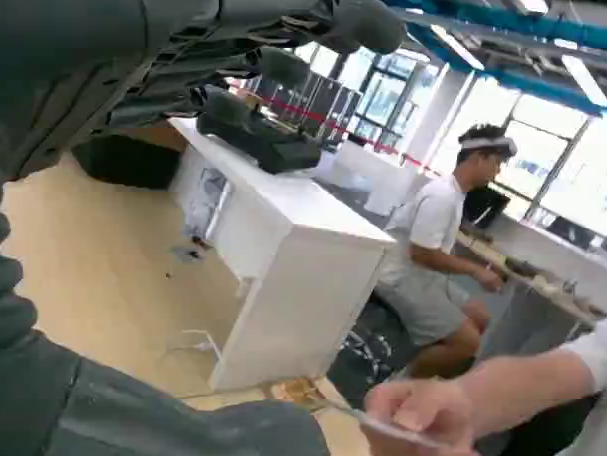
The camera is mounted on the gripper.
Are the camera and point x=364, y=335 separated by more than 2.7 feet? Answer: yes
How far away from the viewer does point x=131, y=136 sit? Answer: 3.2 feet
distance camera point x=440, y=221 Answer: 5.4 feet
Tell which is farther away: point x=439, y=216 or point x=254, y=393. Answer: point x=439, y=216
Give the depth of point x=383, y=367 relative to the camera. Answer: 6.2 feet
